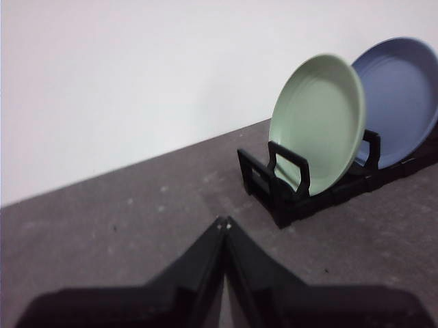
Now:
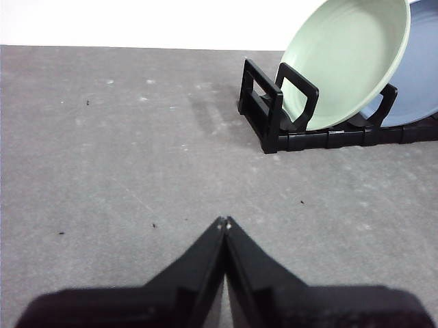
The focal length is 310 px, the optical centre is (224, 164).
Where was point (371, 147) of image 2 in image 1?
[378, 190]
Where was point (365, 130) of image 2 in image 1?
[365, 177]
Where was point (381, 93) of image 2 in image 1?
[366, 140]
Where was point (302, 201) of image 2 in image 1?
[326, 270]
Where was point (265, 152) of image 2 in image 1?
[280, 228]
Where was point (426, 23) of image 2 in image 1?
[381, 66]
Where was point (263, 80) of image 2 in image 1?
[256, 166]
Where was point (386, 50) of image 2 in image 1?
[352, 108]
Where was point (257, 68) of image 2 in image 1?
[249, 156]
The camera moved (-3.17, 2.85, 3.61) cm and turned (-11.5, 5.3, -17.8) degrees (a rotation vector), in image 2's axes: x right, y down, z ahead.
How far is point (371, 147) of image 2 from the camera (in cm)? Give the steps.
Match in image 1: (378, 190)
Lens distortion: small
Corrected for the turn = (378, 190) rotated by (11.5, -5.3, 17.8) degrees = (338, 168)
Shift in x = 338 - 371 = -33 px
Pixels from centre = 338 - 224 = 114 px
Depth = (focal length * move right - pixels from centre * move ahead) / shift = (310 * (-3.17) - 114 * 3.61) / (-33) = (-982.7 - 411.54) / (-33) = -1394.24 / (-33) = 42.2 cm
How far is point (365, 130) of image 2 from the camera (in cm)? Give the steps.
Match in image 1: (365, 177)
Lens distortion: small
Corrected for the turn = (365, 177) rotated by (11.5, -5.3, 17.8) degrees = (331, 153)
Shift in x = 331 - 365 = -34 px
Pixels from centre = 331 - 224 = 107 px
Depth = (focal length * move right - pixels from centre * move ahead) / shift = (310 * (-3.17) - 107 * 3.61) / (-34) = (-982.7 - 386.27) / (-34) = -1368.97 / (-34) = 40.3 cm
